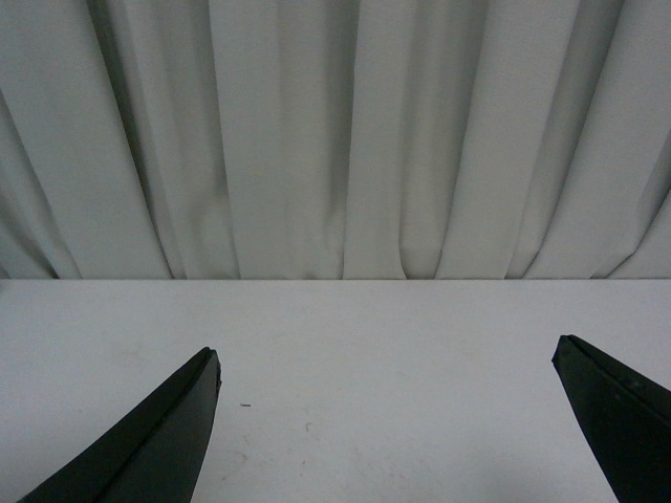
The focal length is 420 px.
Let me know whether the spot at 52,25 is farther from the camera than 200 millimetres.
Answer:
yes
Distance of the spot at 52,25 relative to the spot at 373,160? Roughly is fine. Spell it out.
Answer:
three hundred forty-two millimetres
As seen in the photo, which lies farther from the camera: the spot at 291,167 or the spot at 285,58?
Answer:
the spot at 291,167
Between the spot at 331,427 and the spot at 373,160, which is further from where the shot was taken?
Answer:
the spot at 373,160
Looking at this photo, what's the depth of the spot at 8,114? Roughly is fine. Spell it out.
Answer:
four hundred fifty-five millimetres
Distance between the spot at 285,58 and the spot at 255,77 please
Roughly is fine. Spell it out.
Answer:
thirty-six millimetres
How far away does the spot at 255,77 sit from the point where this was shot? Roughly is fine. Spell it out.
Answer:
four hundred nineteen millimetres
